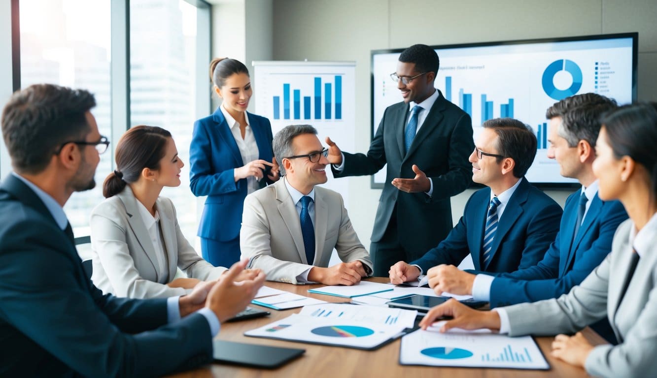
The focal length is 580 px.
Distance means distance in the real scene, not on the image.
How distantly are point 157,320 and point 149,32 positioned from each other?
3.55m

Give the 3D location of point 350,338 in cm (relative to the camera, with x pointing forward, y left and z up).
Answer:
(164, -6, -42)

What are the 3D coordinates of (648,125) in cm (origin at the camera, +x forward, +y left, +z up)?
(143, -78, 15)

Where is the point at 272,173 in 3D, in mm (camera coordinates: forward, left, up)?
(3441, 331, 94)

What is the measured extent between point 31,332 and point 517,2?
4957 mm

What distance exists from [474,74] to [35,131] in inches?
173

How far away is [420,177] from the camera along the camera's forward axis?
3152 mm

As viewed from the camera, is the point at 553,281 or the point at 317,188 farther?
the point at 317,188

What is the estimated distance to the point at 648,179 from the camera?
1458 mm

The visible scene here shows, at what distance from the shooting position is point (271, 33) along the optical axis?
233 inches

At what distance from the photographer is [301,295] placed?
224cm

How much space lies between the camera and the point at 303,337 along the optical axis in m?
1.65

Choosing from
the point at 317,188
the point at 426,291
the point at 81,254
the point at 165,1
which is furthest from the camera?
the point at 165,1

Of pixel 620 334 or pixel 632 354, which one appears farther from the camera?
pixel 620 334

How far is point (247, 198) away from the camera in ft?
9.61

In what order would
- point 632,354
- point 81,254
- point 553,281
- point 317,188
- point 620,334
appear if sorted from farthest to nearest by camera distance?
point 81,254, point 317,188, point 553,281, point 620,334, point 632,354

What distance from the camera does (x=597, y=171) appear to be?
5.11 feet

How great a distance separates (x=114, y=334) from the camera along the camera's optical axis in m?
1.32

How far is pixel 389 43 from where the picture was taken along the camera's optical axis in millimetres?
5574

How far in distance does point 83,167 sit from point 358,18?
15.0 feet

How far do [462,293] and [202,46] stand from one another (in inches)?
163

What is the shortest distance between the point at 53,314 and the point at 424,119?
8.82 ft

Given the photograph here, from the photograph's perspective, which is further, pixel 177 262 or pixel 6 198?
pixel 177 262
